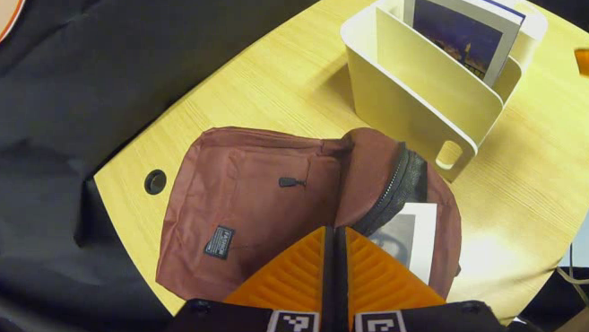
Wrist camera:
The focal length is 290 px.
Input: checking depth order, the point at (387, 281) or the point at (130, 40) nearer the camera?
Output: The point at (387, 281).
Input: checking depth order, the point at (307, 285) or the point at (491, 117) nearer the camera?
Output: The point at (307, 285).
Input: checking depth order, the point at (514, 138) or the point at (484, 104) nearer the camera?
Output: The point at (484, 104).
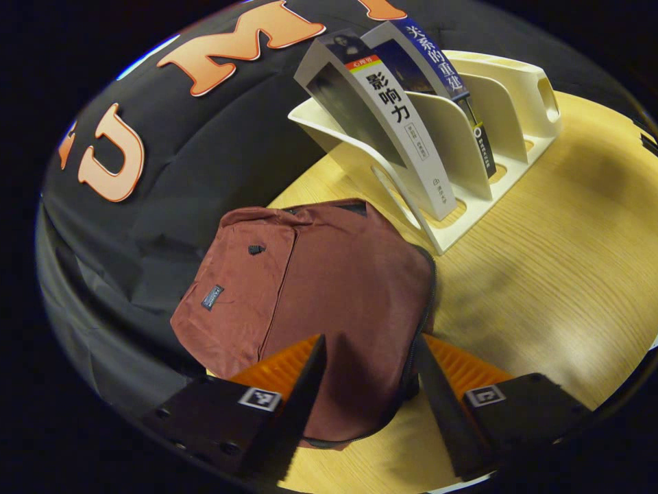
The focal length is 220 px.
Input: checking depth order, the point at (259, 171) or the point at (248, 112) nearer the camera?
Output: The point at (248, 112).
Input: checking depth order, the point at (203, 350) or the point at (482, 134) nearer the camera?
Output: The point at (482, 134).
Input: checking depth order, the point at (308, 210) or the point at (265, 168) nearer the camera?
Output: The point at (308, 210).
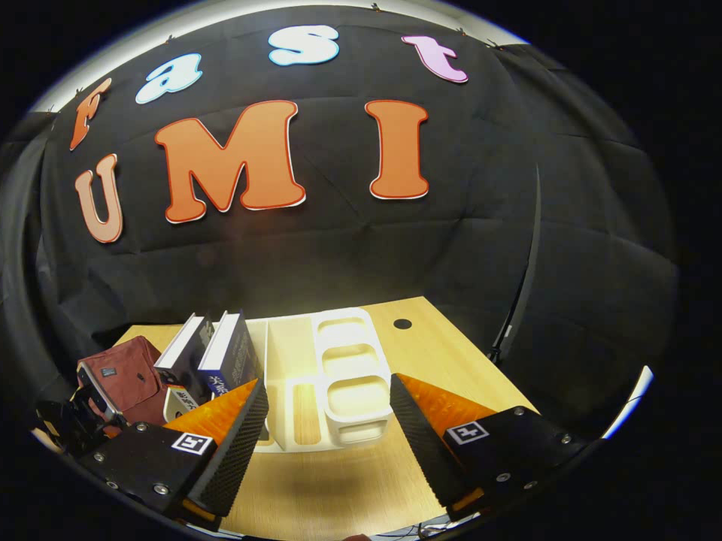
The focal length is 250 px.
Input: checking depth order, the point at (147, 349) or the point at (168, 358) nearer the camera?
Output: The point at (168, 358).
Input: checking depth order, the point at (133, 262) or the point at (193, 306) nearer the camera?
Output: The point at (133, 262).
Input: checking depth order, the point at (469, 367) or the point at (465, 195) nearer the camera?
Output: The point at (469, 367).
